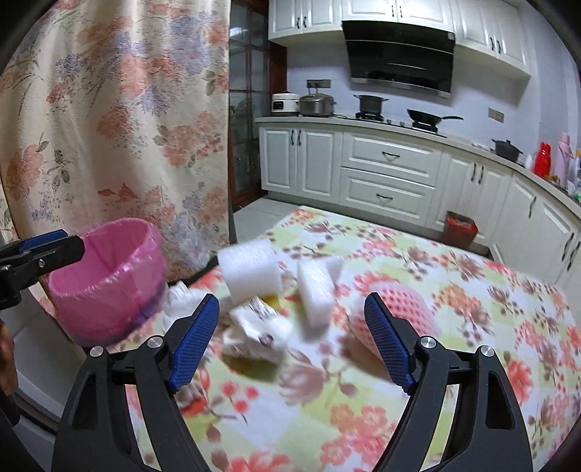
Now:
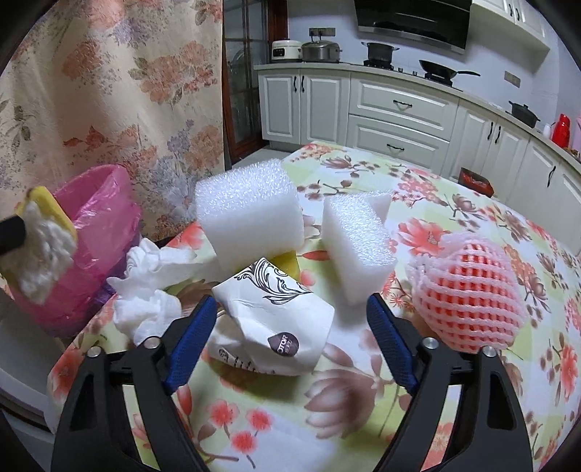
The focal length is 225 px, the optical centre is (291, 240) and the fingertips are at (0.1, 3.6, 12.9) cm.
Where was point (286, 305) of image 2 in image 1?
[269, 322]
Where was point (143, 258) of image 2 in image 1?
[183, 295]
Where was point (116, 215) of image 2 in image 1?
[154, 262]
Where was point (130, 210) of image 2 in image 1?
[162, 259]
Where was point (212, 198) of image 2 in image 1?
[228, 263]
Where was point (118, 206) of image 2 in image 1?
[155, 256]
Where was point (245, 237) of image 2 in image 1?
[247, 285]
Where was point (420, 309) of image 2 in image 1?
[356, 333]
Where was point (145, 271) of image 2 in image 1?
[185, 302]
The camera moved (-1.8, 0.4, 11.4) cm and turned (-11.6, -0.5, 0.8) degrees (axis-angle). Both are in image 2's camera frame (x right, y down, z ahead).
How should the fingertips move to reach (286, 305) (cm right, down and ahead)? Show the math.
Match in image 1: (269, 322)
Lens distortion: too large to triangulate
Depth by eye ≈ 10.8 cm
Right of the camera = (x − centre x) × depth / focal length = (286 − 291) × 10.8 / 225 = -0.2 cm
Down from the camera = (y − centre y) × depth / focal length = (305 − 240) × 10.8 / 225 = 3.1 cm
From the fingertips = (right, down, depth) − fingertips = (-0.2, 3.1, 10.8) − (0.1, 3.6, 12.9) = (-0.3, -0.5, -2.1) cm
Between the fingers? yes
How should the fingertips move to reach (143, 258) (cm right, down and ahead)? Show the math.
Match in image 1: (183, 295)
Lens distortion: too large to triangulate
Depth by eye ≈ 14.9 cm
Right of the camera ≈ -11.7 cm
Down from the camera ≈ 1.4 cm
From the fingertips = (right, down, depth) − fingertips = (-11.7, 1.4, 14.9) − (0.1, 3.6, 12.9) = (-11.8, -2.2, 2.0) cm
Between the fingers? no
